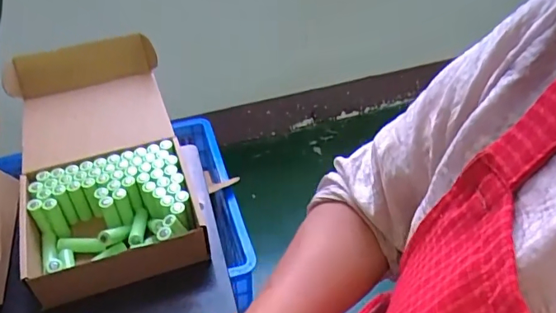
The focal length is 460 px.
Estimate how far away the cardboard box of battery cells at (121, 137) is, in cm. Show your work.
Edge pixels: (52, 51), (121, 286)
Physical span ≈ 27.1 cm
Apparent span = √((121 − 52)² + (286 − 51)²) = 245 px
Distance from the camera = focal length × physical span / apparent span = 460 × 27.1 / 245 = 50.9 cm
